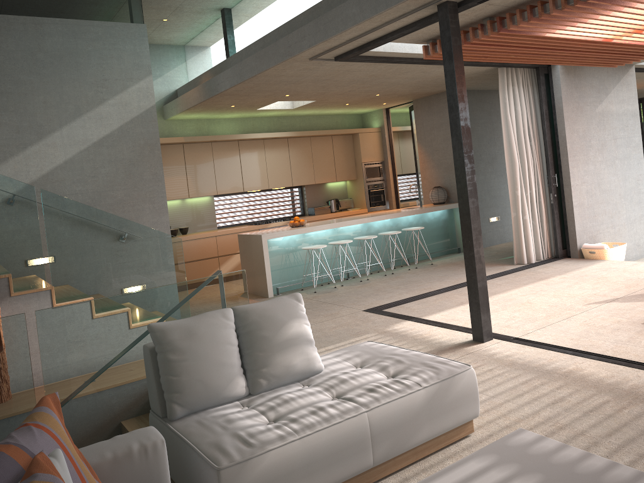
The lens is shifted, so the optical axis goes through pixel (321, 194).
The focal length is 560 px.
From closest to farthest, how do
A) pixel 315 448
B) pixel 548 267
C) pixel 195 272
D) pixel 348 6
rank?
1. pixel 315 448
2. pixel 348 6
3. pixel 548 267
4. pixel 195 272

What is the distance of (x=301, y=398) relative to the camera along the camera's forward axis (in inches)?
115

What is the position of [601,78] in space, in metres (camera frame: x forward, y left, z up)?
(8.90, -4.48, 1.87)

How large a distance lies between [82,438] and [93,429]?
7 centimetres

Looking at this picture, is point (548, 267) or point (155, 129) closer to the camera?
point (155, 129)

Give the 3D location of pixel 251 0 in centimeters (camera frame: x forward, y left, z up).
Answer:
(785, 100, 275)

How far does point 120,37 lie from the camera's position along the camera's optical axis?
688 centimetres

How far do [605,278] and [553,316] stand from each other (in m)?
1.83

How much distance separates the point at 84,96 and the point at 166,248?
2.29 metres

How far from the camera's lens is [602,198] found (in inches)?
344

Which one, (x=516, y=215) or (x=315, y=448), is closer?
(x=315, y=448)

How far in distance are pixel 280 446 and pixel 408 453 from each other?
0.80 m

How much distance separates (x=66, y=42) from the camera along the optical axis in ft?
21.5

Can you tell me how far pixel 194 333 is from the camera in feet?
9.77

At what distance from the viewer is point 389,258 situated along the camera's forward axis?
30.6 feet

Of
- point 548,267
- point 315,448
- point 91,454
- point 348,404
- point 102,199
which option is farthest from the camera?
point 548,267

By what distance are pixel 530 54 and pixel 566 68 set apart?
219 cm

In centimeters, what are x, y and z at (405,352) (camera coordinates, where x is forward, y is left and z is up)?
(351, -53, -100)

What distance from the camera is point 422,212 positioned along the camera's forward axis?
9.56m

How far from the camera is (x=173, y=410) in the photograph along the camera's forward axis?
2.84 m

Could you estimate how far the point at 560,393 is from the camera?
360cm

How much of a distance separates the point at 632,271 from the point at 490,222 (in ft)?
11.7

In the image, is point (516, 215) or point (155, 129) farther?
point (516, 215)
